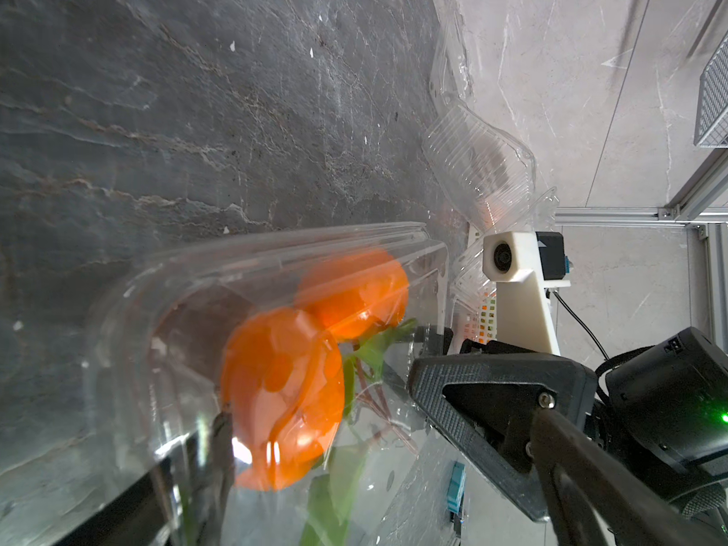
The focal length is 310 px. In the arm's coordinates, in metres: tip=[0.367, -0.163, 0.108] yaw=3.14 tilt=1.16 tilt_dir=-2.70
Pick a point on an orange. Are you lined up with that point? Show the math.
Orange: at (283, 383)
Spot straight below the gripper: (199, 377)
Gap right in the picture ≈ -0.004 m
Gap up in the picture ≈ 0.010 m
Picture right, in the arm's axes = (cos(yaw), sin(yaw)) = (cos(3.14), sin(3.14)) = (-1.000, 0.002)
Picture up, in the arm's axes = (-sin(yaw), cos(yaw)) = (-0.002, -1.000)
Move = gap right × picture right + gap up × picture up = -0.004 × (-1.000, 0.002) + 0.010 × (-0.002, -1.000) = (0.004, -0.010) m
Goal = tip + move = (0.367, -0.163) + (0.004, -0.010) = (0.371, -0.173) m
Length of the move = √(0.004² + (-0.010)²) = 0.011 m
Lined up (within 0.02 m)? 0.011 < 0.02, so yes
